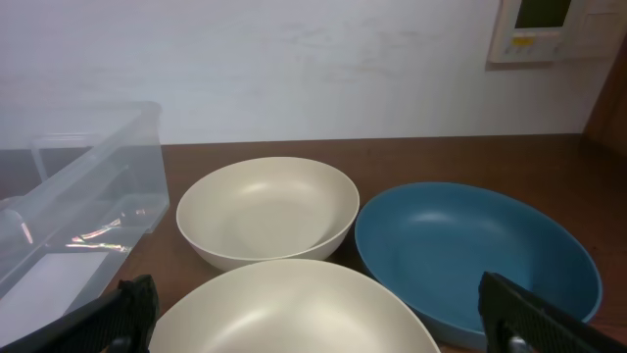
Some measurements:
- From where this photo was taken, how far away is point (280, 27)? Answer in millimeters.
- About 528 millimeters.
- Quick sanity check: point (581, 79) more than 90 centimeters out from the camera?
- no
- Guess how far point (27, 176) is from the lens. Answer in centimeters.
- It's 43.1 centimeters away.
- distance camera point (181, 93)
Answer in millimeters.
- Depth: 578 millimeters.
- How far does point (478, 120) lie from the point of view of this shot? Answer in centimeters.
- Depth: 61.2 centimeters.
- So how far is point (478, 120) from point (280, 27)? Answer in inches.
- That's roughly 16.1 inches.
